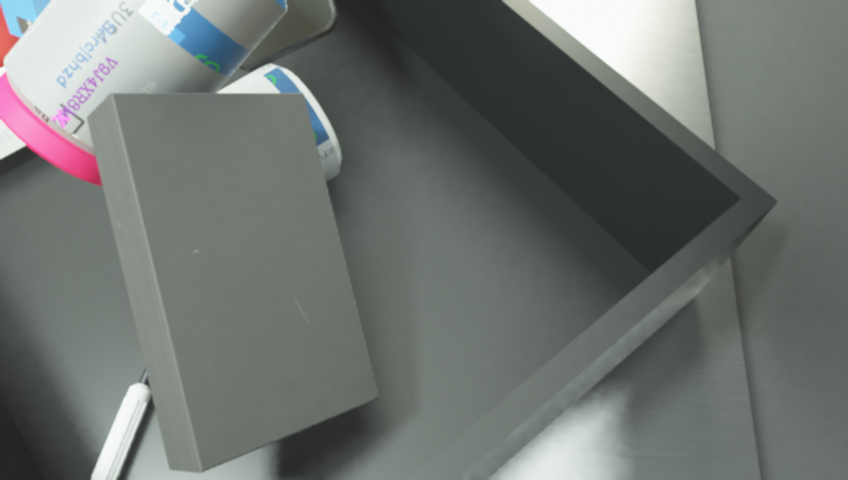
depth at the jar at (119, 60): 326 millimeters
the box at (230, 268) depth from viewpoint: 329 millimeters
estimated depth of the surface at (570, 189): 482 millimeters
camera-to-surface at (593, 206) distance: 471 millimeters
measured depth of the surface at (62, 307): 450 millimeters
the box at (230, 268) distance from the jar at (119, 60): 112 millimeters
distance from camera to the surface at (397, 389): 424 millimeters
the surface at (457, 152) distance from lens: 508 millimeters
